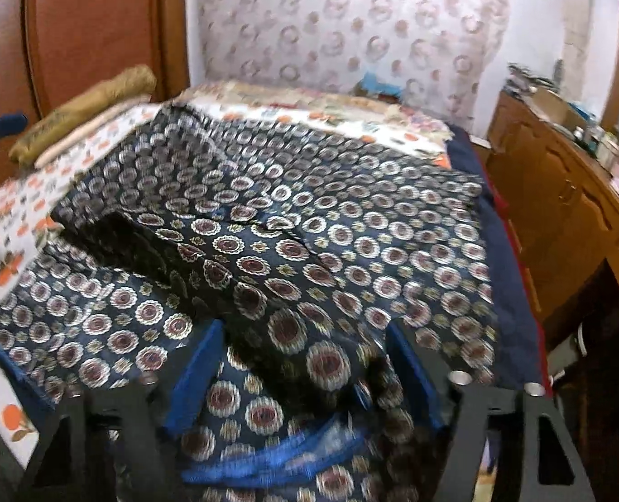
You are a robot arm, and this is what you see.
what is distance of the spot at pixel (247, 124) to the camera
No need to be exact.
=> Looks like 301 millimetres.
what is distance of the spot at pixel (94, 96) to the camera
No need to be exact.
=> Looks like 316 millimetres.
what is distance of the spot at pixel (98, 256) to the camera
No need to be exact.
=> Looks like 149 millimetres.
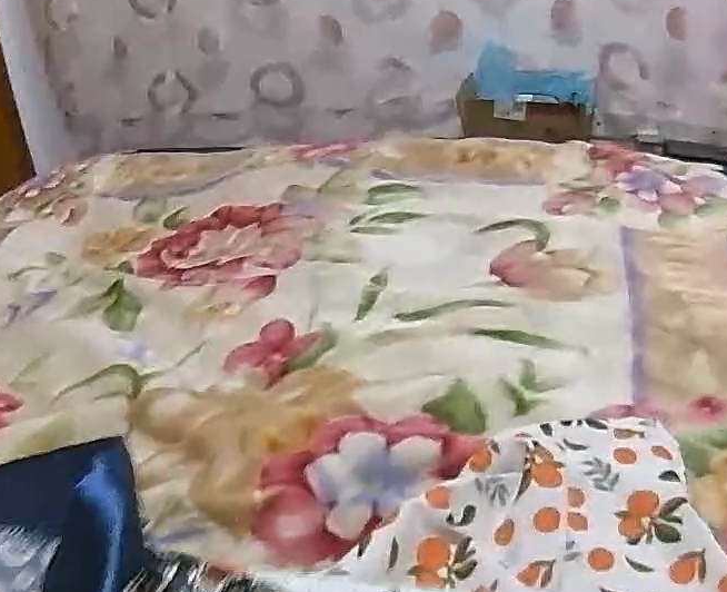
what is distance of the spot at pixel (677, 102) to the camera
No need to be exact.
=> Looks like 1573 millimetres.
what is distance of the spot at pixel (309, 76) to the camera
No need to be exact.
=> Looks like 1797 millimetres.
what is distance of the spot at pixel (666, 495) to the camera
No need to be exact.
=> Looks like 469 millimetres.
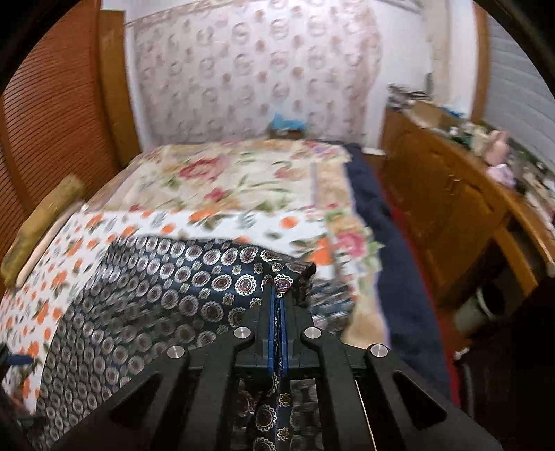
what is distance of the spot at pixel (438, 217) to the camera
No need to be exact.
=> Looks like 958 millimetres.
what is distance of the spot at pixel (392, 111) to the camera
No need to be exact.
=> Looks like 1366 millimetres.
what is distance of the spot at pixel (245, 238) to the camera
No need to be exact.
=> Looks like 261 millimetres.
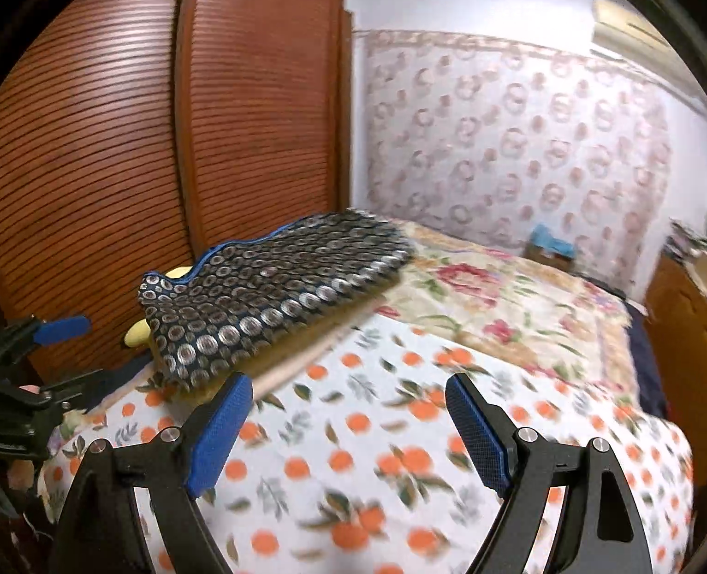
what is distance of the spot at pixel (320, 172) to the camera
No need to be exact.
=> Looks like 1170 millimetres.
what is distance of the spot at pixel (133, 321) to the camera
No need to be exact.
=> Looks like 661 millimetres.
what is distance of the spot at pixel (312, 182) to the camera
No need to be exact.
=> Looks like 1150 millimetres.
